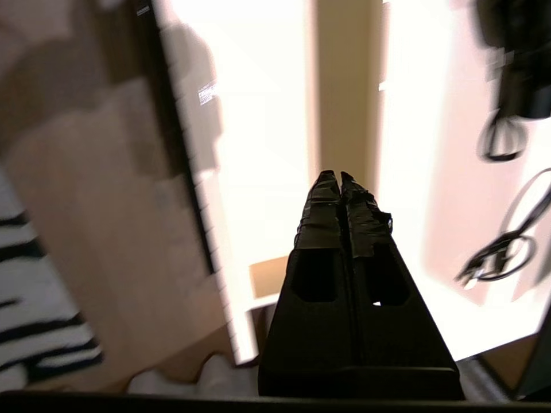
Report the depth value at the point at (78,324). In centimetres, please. about 80.9 centimetres
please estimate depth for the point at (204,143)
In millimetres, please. about 277 millimetres
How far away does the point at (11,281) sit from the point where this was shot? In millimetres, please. about 723 millimetres
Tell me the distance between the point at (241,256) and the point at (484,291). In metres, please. about 0.314 metres
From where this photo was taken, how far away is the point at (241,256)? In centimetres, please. about 35.4 centimetres
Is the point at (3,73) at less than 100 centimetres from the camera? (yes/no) yes
